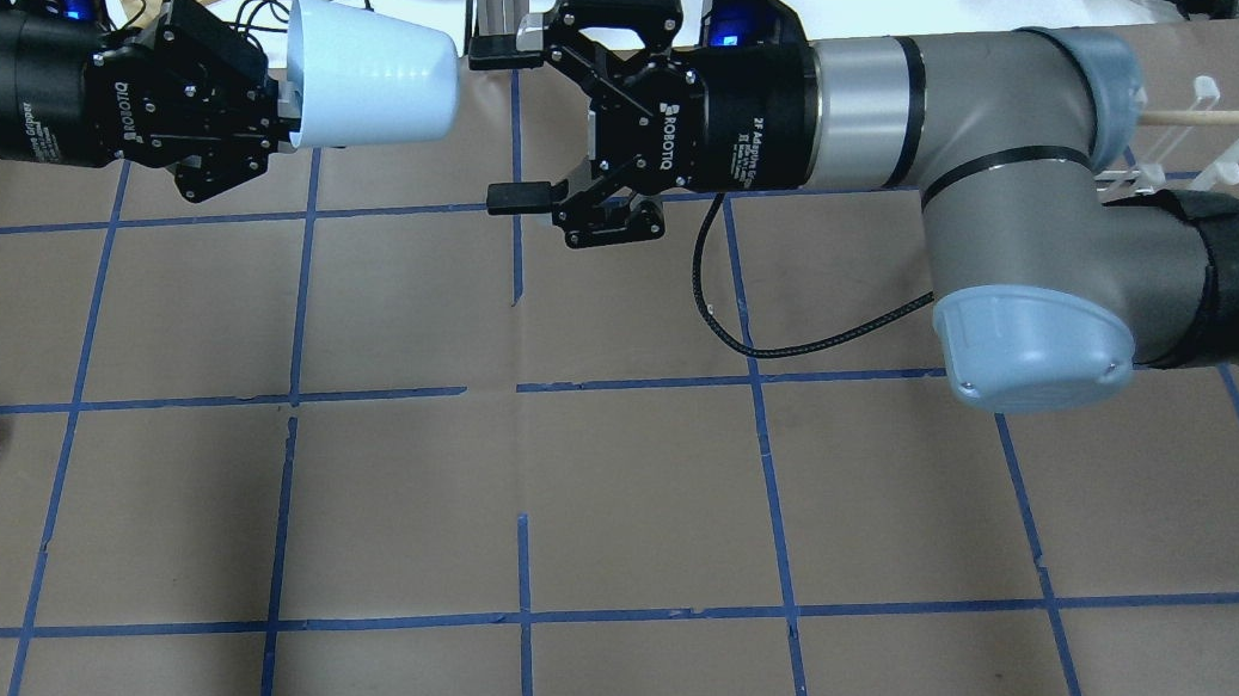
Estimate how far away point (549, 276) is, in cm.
94.0
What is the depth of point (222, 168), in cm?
48.7
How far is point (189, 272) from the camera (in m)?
0.969
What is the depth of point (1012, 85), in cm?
39.6
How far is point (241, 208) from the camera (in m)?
1.000
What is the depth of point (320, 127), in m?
0.428
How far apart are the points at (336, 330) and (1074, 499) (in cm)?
76.5
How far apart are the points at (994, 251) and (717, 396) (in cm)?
48.9
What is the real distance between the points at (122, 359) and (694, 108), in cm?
73.2
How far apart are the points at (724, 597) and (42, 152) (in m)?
0.651
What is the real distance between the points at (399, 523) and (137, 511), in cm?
26.9
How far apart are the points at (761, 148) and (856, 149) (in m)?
0.047
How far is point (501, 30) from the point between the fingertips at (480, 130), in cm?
5.8
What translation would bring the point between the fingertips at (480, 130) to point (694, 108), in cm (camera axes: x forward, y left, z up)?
-4.4, -10.8, -0.3
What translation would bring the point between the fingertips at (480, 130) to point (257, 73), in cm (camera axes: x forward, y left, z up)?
-2.6, 11.6, 2.2
